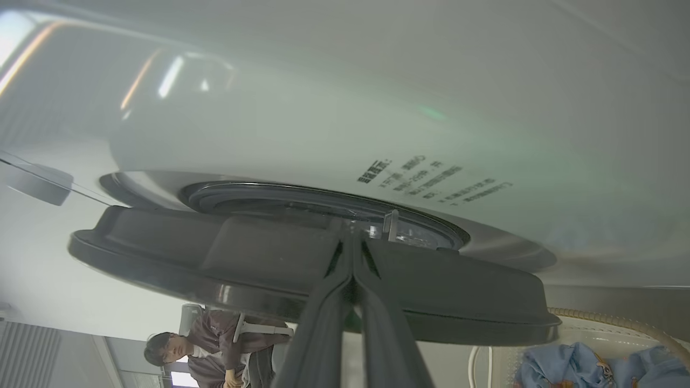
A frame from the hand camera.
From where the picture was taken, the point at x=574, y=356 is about forty centimetres away.
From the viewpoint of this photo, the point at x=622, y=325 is twenty-nine centimetres away.
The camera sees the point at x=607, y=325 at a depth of thirty-one centimetres.
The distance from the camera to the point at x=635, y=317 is twenty-nine centimetres.
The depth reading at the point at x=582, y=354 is thirty-nine centimetres.
